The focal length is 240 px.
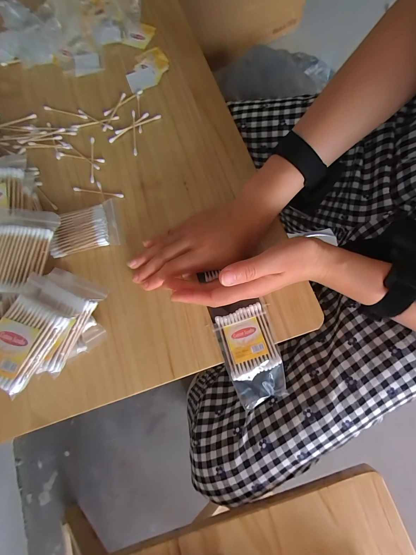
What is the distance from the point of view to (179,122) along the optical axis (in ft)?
1.196

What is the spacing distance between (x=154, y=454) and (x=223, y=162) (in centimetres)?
84.8

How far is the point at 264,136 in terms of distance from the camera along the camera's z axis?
1.180 feet

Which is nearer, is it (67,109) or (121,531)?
(67,109)

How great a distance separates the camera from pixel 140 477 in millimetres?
713

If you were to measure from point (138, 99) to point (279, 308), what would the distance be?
38.3 cm

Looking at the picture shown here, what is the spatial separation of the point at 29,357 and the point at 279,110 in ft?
1.393

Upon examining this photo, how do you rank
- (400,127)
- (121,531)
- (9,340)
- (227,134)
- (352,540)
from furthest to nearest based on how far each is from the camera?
(121,531) > (227,134) > (400,127) > (352,540) > (9,340)

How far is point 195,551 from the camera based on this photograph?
23.4 cm

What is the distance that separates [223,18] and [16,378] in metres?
1.411

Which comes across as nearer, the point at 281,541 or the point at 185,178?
the point at 281,541

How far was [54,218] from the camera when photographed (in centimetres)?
26.4

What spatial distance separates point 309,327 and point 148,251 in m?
0.208

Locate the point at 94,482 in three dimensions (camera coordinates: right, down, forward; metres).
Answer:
(-0.326, 0.590, 0.686)

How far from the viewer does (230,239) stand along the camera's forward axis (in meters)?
0.261

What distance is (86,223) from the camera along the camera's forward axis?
0.305 meters

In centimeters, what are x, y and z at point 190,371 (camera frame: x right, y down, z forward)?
(-2.0, 10.6, 27.0)

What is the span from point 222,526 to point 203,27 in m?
1.487

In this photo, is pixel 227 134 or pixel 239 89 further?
pixel 239 89

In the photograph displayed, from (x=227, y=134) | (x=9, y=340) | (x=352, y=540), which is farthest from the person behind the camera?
(x=227, y=134)

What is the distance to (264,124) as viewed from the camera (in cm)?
35.4

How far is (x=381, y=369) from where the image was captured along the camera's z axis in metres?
0.248

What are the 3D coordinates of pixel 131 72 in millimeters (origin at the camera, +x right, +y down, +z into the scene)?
(-125, -337, 392)
